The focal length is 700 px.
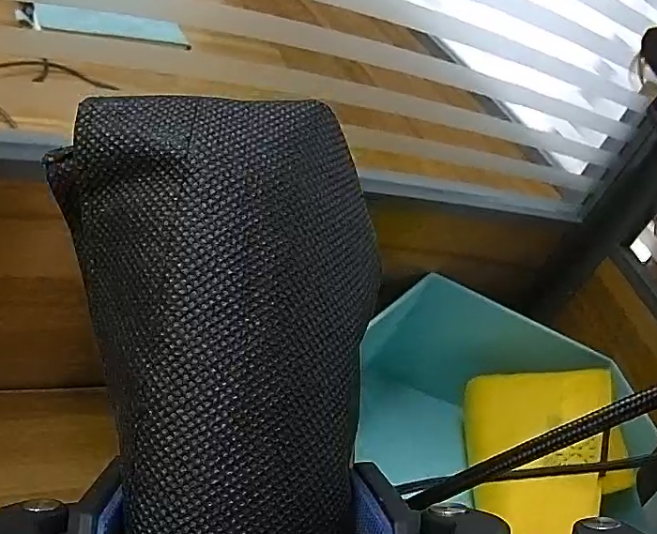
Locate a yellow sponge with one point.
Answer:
(535, 422)

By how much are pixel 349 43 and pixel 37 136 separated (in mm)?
135

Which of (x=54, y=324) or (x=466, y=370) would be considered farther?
(x=466, y=370)

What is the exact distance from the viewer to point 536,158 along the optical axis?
15.41 inches

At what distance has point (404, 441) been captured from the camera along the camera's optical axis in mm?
462

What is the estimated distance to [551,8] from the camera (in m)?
0.309

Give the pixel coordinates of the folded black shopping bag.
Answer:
(224, 328)

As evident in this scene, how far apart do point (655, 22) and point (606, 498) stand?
0.928ft

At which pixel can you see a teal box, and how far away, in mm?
(426, 346), 474 mm

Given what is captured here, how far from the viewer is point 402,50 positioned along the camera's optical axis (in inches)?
11.77

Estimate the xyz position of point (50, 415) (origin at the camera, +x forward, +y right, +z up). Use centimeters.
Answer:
(36.4, -15.4, -8.2)

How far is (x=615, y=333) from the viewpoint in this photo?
1.479 feet

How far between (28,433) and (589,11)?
36.6cm

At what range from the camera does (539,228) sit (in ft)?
1.439

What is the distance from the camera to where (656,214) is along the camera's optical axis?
16.79 inches

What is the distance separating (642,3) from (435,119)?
0.132m

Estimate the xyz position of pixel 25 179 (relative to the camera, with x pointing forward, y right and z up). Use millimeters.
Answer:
(271, -124, 38)

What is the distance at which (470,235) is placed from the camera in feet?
1.373
